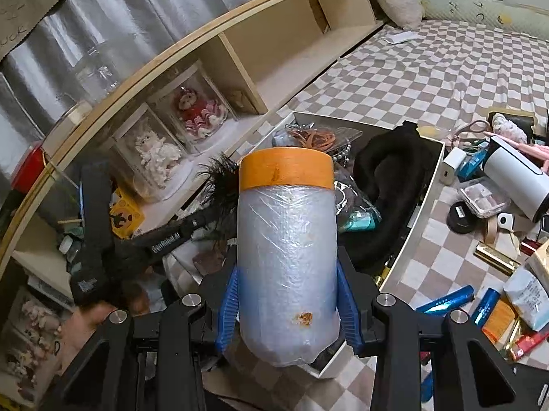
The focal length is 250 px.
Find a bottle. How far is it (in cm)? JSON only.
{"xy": [286, 254], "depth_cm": 8.8}
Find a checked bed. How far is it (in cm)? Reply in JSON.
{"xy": [429, 70], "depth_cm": 57.1}
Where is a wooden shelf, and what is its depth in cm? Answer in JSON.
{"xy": [278, 41], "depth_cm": 87.4}
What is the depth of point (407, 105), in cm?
52.3
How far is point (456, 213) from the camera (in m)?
0.310
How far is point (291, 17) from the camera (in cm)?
87.8
